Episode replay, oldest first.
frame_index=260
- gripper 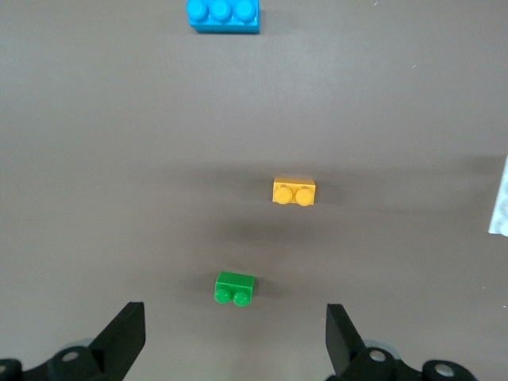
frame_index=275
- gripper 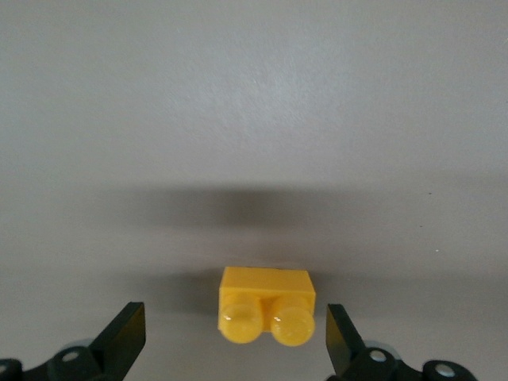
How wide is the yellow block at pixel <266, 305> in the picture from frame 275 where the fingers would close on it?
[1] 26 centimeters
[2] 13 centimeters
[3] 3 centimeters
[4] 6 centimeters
[4] 6 centimeters
